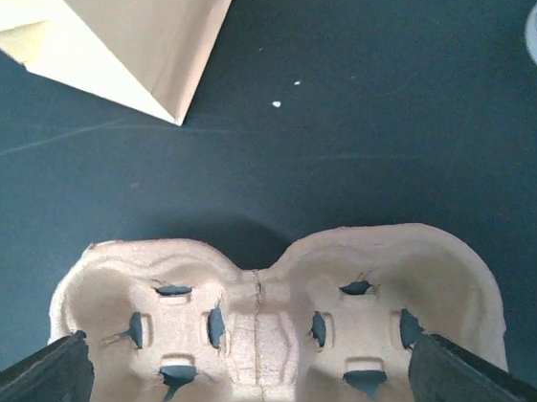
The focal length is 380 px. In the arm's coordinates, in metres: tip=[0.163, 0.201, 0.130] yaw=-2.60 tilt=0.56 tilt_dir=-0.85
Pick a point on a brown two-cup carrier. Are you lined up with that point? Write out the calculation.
Brown two-cup carrier: at (273, 328)
Spot straight below the gripper: (269, 312)
Gap right in the picture ≈ 0.002 m
Gap up in the picture ≈ -0.008 m
Picture right, in the arm's axes = (cos(yaw), sin(yaw)) = (cos(-2.60), sin(-2.60)) = (-0.857, -0.516)
Picture up, in the arm's axes = (-sin(yaw), cos(yaw)) = (0.516, -0.857)
Move = gap right · picture right + gap up · picture up = 0.002 · (-0.857, -0.516) + (-0.008) · (0.516, -0.857) = (-0.006, 0.006) m
New position = tip + move = (0.163, 0.201) + (-0.006, 0.006) = (0.157, 0.207) m
Length of the move = √((-0.006)² + 0.006²) = 0.008 m
Lined up (within 0.02 m)? 0.008 < 0.02, so yes
